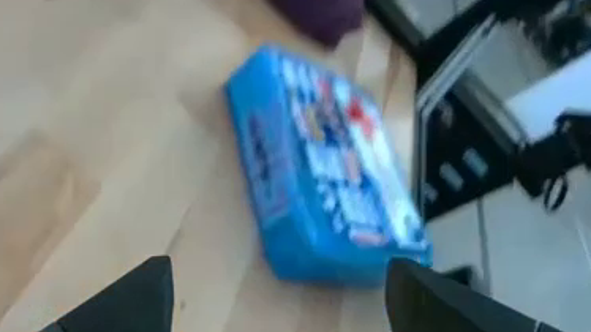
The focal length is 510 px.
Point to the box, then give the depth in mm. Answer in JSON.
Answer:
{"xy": [326, 171], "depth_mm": 335}

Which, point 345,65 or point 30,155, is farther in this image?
point 345,65

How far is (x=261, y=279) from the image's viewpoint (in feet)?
1.033

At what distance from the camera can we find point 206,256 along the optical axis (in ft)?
0.944

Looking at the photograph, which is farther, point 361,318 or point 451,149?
point 451,149

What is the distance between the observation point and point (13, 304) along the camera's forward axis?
0.192m

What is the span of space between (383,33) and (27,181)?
593 millimetres

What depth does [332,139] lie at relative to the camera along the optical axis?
1.184ft

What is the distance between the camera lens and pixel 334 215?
317mm

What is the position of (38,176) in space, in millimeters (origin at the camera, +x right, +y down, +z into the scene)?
(-121, 5, 228)

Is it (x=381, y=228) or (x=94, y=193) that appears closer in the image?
(x=94, y=193)

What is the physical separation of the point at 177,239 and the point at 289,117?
111 mm

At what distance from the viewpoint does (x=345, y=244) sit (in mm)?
314

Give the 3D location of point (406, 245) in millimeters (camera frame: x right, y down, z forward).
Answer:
(76, 56, 364)

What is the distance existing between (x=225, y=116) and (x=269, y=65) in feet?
0.161

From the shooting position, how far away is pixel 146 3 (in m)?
0.363

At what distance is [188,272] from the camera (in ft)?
0.892

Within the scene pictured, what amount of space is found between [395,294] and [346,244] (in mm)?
214
